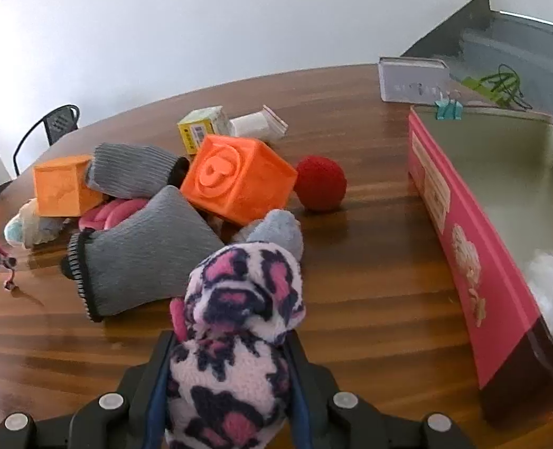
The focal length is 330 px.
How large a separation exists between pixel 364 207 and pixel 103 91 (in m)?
2.231

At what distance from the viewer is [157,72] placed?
1.799 meters

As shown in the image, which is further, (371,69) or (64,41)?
(64,41)

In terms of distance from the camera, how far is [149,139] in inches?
19.25

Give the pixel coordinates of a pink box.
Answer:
(540, 234)

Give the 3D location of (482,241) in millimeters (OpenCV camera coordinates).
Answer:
(96, 5, 128)

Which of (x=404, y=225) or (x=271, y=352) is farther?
(x=404, y=225)

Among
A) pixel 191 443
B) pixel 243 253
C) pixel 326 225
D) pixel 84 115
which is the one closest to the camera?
pixel 191 443

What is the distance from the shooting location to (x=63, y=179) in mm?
255

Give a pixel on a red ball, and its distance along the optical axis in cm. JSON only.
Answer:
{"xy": [320, 184], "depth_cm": 23.2}

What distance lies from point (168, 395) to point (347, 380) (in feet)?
0.300

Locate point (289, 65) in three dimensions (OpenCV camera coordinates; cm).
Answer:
(10.3, -93.8, 175.9)

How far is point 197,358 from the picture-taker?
0.084 meters

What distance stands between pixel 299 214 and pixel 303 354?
16.1 centimetres

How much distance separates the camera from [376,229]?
22.3 cm

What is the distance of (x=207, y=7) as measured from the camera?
154.8cm

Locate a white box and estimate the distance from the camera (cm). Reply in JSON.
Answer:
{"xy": [415, 78], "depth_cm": 40.6}

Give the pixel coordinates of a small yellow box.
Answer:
[204,129]

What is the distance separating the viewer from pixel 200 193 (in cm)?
20.5

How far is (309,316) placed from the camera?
173 millimetres

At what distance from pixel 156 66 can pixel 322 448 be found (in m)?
2.145

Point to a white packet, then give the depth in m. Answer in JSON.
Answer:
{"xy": [260, 123], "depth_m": 0.348}
